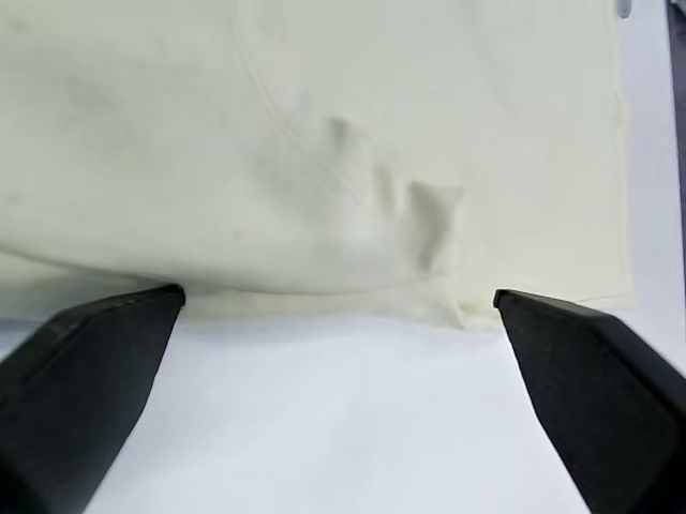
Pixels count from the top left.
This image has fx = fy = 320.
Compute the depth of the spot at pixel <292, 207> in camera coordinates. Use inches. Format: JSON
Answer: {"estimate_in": 4.0}
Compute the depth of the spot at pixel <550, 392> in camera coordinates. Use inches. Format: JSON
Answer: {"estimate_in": 2.9}
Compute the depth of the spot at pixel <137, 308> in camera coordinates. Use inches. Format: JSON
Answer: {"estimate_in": 3.0}
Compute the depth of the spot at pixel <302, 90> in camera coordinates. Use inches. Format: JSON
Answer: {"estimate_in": 4.1}
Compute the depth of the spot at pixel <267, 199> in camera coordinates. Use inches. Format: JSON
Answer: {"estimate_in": 3.9}
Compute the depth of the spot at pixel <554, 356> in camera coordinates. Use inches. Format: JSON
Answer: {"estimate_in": 2.8}
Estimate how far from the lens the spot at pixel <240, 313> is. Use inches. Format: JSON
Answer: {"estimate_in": 4.1}
